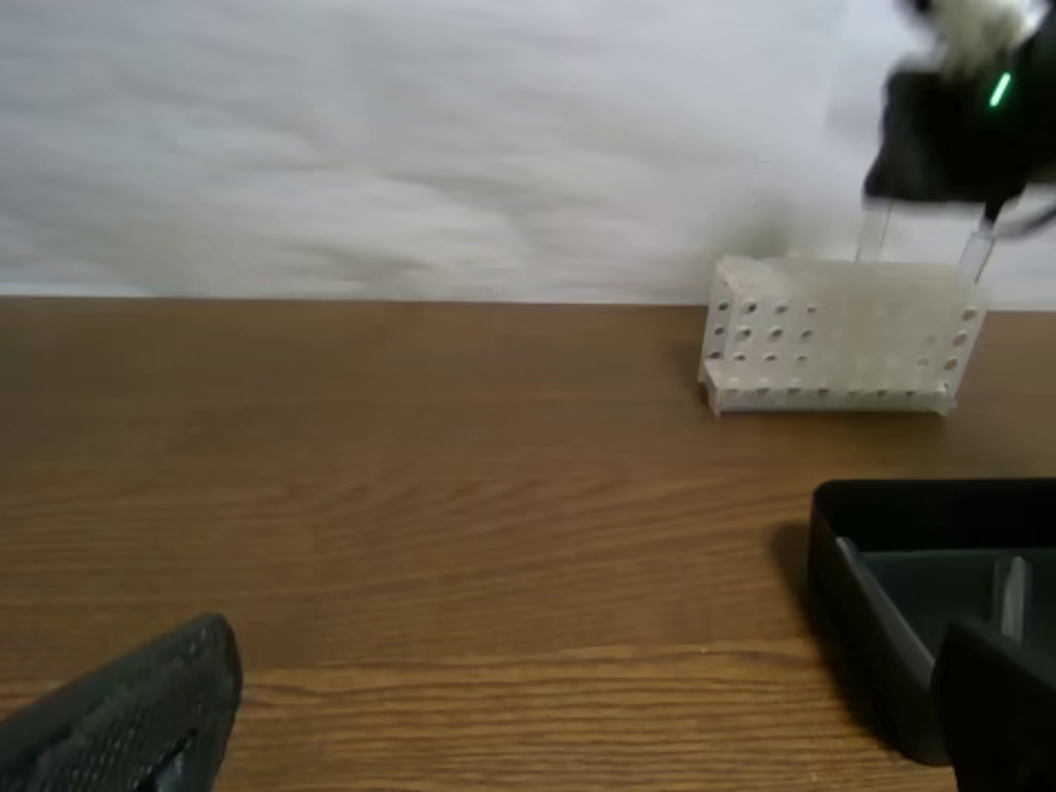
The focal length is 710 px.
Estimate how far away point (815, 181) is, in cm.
61.1
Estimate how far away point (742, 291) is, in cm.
45.8
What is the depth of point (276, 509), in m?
0.38
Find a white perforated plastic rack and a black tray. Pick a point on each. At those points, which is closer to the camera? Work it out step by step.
White perforated plastic rack: at (832, 333), depth ≈ 47.5 cm
Black tray: at (1052, 557), depth ≈ 38.1 cm
Compare the depths: 38.1 < 47.5
Answer: black tray
